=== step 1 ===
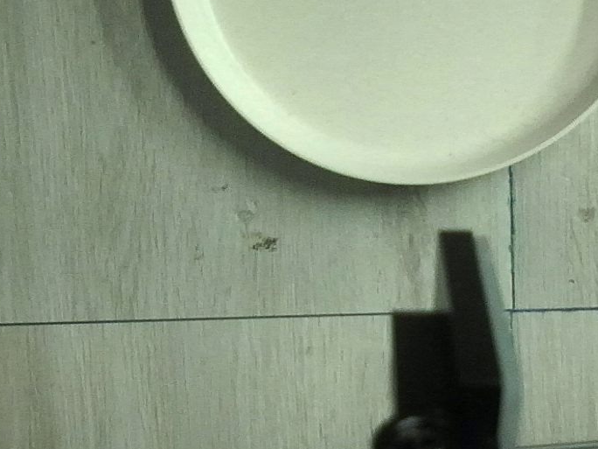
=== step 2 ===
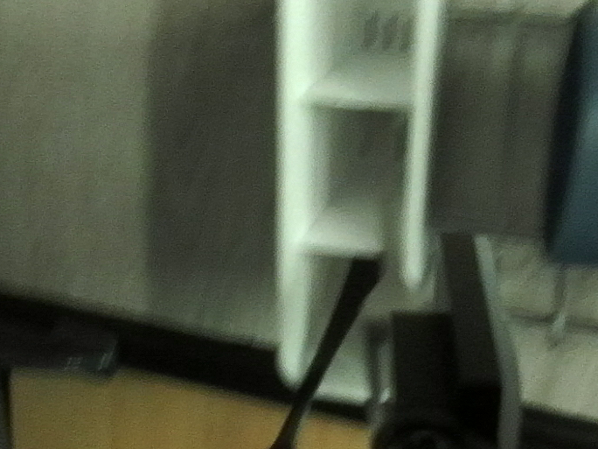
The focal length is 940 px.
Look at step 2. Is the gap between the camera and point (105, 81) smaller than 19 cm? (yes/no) no
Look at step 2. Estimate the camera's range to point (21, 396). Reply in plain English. 48.8 cm, roughly.
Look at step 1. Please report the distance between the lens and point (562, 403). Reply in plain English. 48.8 cm, roughly.
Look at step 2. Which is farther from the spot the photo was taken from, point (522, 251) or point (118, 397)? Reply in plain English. Probably point (118, 397).
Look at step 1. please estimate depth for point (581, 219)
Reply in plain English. It's about 48.2 cm away.
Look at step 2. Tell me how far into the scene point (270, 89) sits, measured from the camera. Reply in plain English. Maybe 40.1 cm.
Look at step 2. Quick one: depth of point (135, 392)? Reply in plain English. Around 46.8 cm.
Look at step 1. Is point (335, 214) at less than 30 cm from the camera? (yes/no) no
